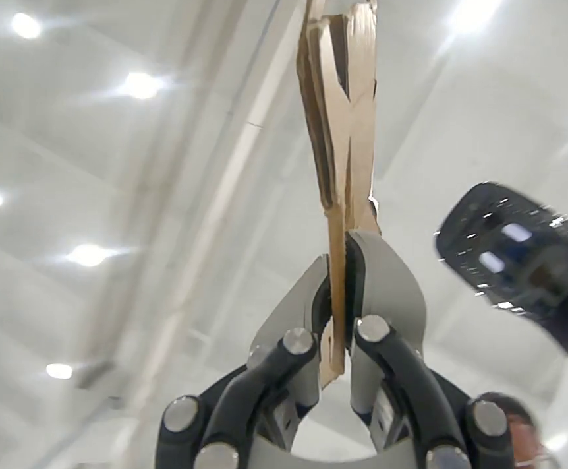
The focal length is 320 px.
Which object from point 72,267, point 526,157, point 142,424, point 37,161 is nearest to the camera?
point 526,157

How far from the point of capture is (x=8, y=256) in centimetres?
420.9

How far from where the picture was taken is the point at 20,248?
4.23 m

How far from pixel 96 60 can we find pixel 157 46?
682 mm

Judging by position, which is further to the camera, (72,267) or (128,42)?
(72,267)

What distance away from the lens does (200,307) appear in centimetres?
519.7

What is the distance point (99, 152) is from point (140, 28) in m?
1.50

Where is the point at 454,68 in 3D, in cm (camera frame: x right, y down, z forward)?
(176.2, -170.5, 310.5)

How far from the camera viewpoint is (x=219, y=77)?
408.0 cm

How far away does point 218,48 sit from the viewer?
3960 mm

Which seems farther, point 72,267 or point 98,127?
point 72,267

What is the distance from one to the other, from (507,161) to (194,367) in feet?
17.66

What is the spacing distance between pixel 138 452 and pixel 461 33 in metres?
7.29

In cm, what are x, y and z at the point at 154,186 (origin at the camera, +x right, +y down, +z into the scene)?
(-170.2, -64.4, 454.1)

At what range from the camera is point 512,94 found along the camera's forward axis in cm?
297.3

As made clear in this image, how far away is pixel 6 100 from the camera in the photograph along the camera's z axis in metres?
3.66

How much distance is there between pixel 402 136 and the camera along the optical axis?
3446 mm

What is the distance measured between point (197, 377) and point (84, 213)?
3.10 m

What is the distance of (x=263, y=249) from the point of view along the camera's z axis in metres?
4.58

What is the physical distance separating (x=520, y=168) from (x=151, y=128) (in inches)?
171.08

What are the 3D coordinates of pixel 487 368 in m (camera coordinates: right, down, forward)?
(2.617, 1.704, 3.598)

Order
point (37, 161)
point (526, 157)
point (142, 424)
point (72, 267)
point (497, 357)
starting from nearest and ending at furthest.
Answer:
point (526, 157) → point (497, 357) → point (37, 161) → point (72, 267) → point (142, 424)

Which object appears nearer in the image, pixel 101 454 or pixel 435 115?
pixel 435 115
